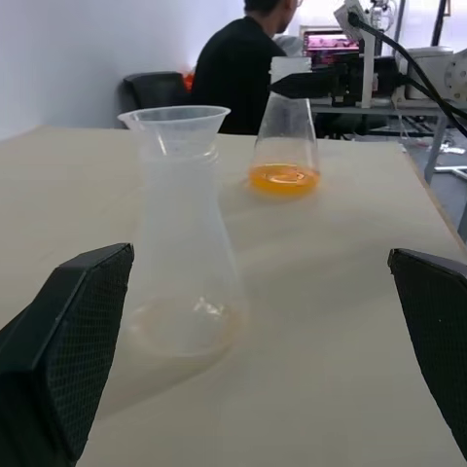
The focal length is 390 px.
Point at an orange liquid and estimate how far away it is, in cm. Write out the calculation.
Position in the image: (274, 179)
Edge pixels: (250, 179), (318, 179)
Size in pixels = 318 - 250 = 68 px
Actual size ≈ 8.4 cm
Depth = focal length × actual size / size in pixels = 390 × 8.4 / 68 = 48.2 cm
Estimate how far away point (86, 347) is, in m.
0.070
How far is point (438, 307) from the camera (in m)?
0.079
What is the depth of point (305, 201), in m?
0.477
